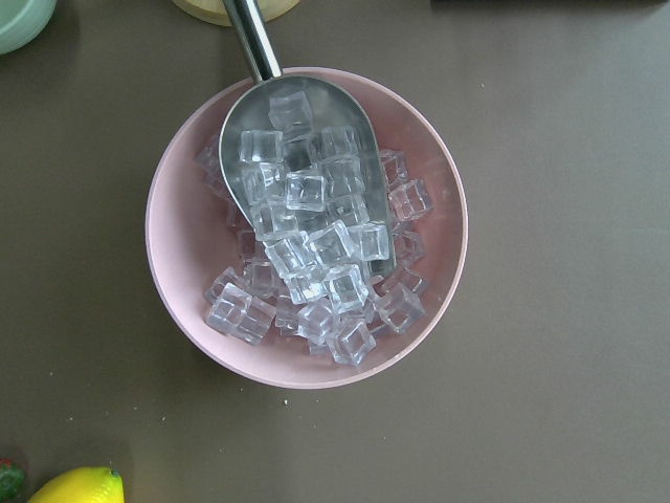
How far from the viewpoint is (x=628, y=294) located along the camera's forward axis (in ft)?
1.295

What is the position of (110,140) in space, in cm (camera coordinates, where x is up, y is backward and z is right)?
(9.0, -39.8, -18.6)

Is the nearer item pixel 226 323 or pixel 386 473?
pixel 226 323

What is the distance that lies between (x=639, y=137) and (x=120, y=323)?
0.452 m

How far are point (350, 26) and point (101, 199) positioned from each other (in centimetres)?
25.1

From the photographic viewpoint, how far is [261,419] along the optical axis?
387 mm

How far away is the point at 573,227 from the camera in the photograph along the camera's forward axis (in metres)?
0.397

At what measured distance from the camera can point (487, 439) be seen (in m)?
0.388

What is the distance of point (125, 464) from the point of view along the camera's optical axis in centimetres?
38.5

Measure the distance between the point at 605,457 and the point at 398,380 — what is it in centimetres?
17.8

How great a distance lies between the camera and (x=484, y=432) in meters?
0.388

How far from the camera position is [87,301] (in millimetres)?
391

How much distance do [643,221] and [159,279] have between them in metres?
0.377

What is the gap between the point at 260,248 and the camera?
0.347 m

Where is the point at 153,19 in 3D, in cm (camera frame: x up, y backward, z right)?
(19.3, -40.4, -15.3)

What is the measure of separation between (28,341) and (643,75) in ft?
1.808

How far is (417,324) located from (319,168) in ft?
0.386

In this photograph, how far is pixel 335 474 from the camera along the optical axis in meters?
0.386

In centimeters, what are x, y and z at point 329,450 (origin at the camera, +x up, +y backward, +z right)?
(-16.0, -38.7, -0.6)

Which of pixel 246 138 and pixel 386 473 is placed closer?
pixel 246 138
